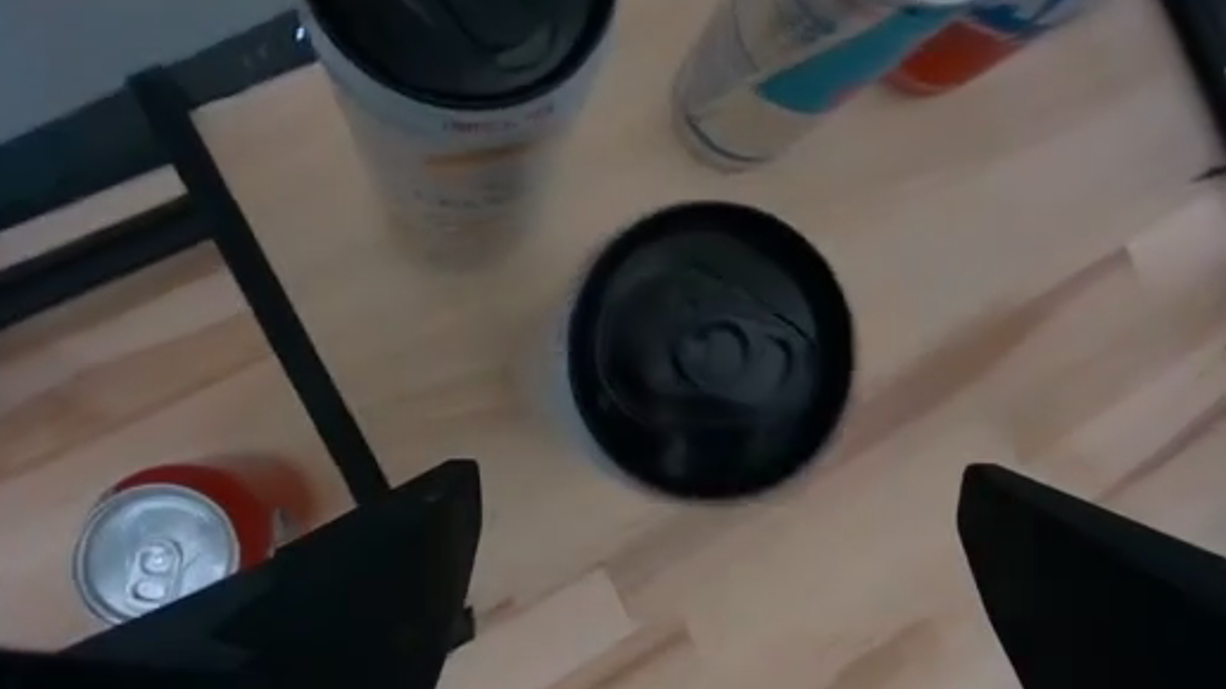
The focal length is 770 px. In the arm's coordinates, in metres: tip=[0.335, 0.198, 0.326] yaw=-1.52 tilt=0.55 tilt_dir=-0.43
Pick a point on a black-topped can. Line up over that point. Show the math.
Black-topped can: pixel (704, 348)
Spot straight below the gripper: (679, 496)
Gap right in the image ≈ 0.004 m
Gap up in the image ≈ 0.026 m
Image right, in the arm's axes = (cos(yaw), sin(yaw)) = (cos(-1.52), sin(-1.52)) = (0.051, -0.999)
Image up, in the arm's axes = (-sin(yaw), cos(yaw)) = (0.999, 0.051)
Move = gap right · image right + gap up · image up = 0.004 · (0.051, -0.999) + 0.026 · (0.999, 0.051) = (0.026, -0.003) m
Target = tip + move = (0.335, 0.198) + (0.026, -0.003) = (0.361, 0.195) m
Length of the move = √(0.026² + (-0.003)²) = 0.026 m
Lined up before moving (within 0.02 m)? 0.026 ≥ 0.02, so no
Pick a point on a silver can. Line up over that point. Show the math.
Silver can: pixel (155, 550)
Spot straight below the gripper: (679, 496)
Gap right in the image ≈ -0.138 m
Gap up in the image ≈ -0.023 m
Image right, in the arm's axes = (cos(yaw), sin(yaw)) = (cos(-1.52), sin(-1.52)) = (0.051, -0.999)
Image up, in the arm's axes = (-sin(yaw), cos(yaw)) = (0.999, 0.051)
Move = gap right · image right + gap up · image up = -0.138 · (0.051, -0.999) + (-0.023) · (0.999, 0.051) = (-0.030, 0.137) m
Target = tip + move = (0.335, 0.198) + (-0.030, 0.137) = (0.305, 0.335) m
Length of the move = √((-0.030)² + 0.137²) = 0.140 m
Lined up before moving (within 0.02 m)? 0.140 ≥ 0.02, so no
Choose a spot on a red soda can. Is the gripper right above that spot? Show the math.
Red soda can: pixel (1015, 13)
Spot straight below the gripper: (679, 496)
Gap right in the image ≈ 0.137 m
Gap up in the image ≈ 0.152 m
Image right, in the arm's axes = (cos(yaw), sin(yaw)) = (cos(-1.52), sin(-1.52)) = (0.051, -0.999)
Image up, in the arm's axes = (-sin(yaw), cos(yaw)) = (0.999, 0.051)
Move = gap right · image right + gap up · image up = 0.137 · (0.051, -0.999) + 0.152 · (0.999, 0.051) = (0.159, -0.129) m
Target = tip + move = (0.335, 0.198) + (0.159, -0.129) = (0.494, 0.069) m
Length of the move = √(0.159² + (-0.129)²) = 0.205 m
Lined up (within 0.02 m)? 0.205 ≥ 0.02, so no
